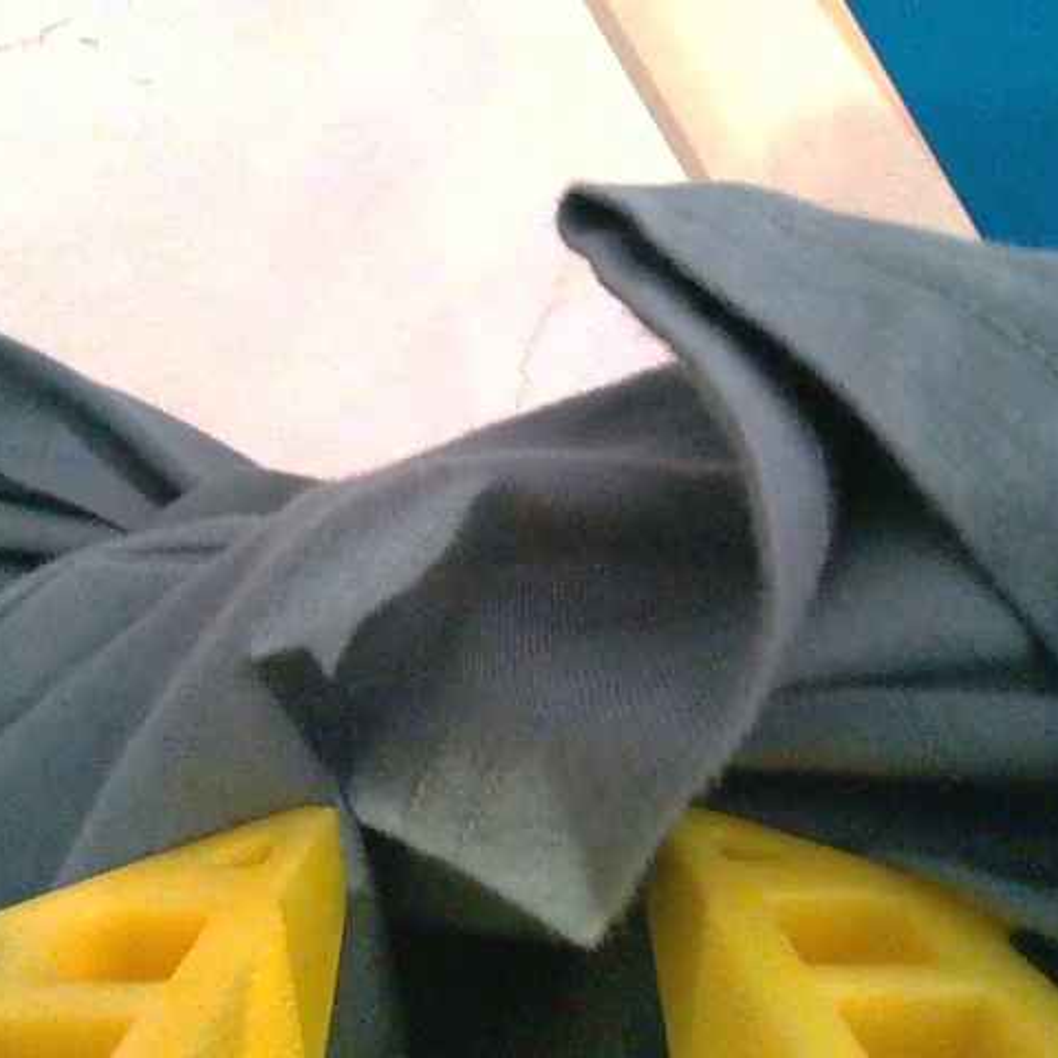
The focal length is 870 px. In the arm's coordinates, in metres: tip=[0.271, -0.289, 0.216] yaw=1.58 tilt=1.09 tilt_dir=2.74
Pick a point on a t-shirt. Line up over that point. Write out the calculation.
T-shirt: pixel (547, 664)
Where the gripper would land: (496, 850)
Offset right in the image ≈ -0.008 m (measured parallel to the ground, though from here the point appears right of the landing spot)
Offset up in the image ≈ 0.014 m
Image right, in the arm's axes = (cos(yaw), sin(yaw)) = (cos(1.58), sin(1.58)) = (-0.009, 1.000)
Image up, in the arm's axes = (-sin(yaw), cos(yaw)) = (-1.000, -0.009)
Move = offset right × image right + offset up × image up = -0.008 × (-0.009, 1.000) + 0.014 × (-1.000, -0.009) = (-0.014, -0.008) m
Goal = tip + move = (0.271, -0.289) + (-0.014, -0.008) = (0.257, -0.297) m
Distance to move = √((-0.014)² + (-0.008)²) = 0.016 m
Lined up to begin with (within 0.02 m)? 0.016 < 0.02, so yes
